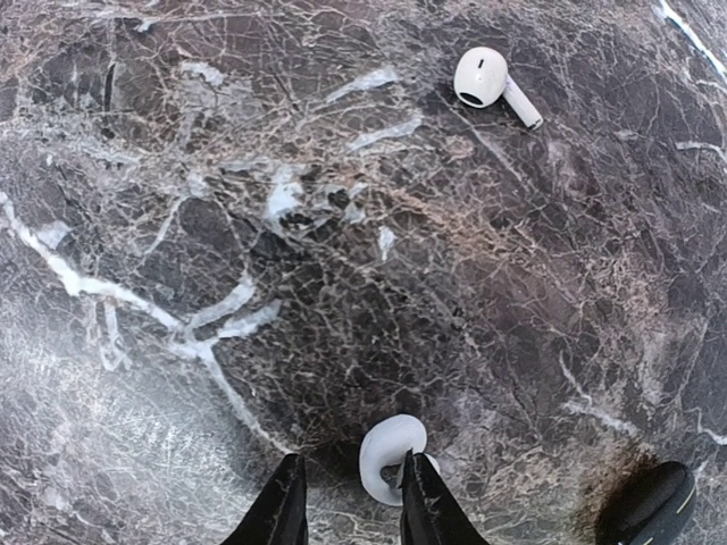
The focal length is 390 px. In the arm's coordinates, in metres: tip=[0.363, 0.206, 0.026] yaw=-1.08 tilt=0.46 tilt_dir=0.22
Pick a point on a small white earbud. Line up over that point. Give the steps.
Small white earbud: at (386, 453)
Where the gripper would land: (348, 449)
Gap right in the image ~ 0.011 m
Gap up in the image ~ 0.000 m
Image right, in the arm's axes = (cos(yaw), sin(yaw)) = (cos(-1.08), sin(-1.08)) = (0.471, -0.882)
Image up, in the arm's axes = (-sin(yaw), cos(yaw)) = (0.882, 0.471)
Move = gap right * image right + gap up * image up = 0.011 * (0.471, -0.882) + 0.000 * (0.882, 0.471) = (0.005, -0.010) m
Goal = tip + move = (0.363, 0.206) + (0.005, -0.010) = (0.368, 0.196) m
Length of the move = sqrt(0.005**2 + (-0.010)**2) = 0.011 m
Lined up already (within 0.02 m)? 0.011 < 0.02, so yes
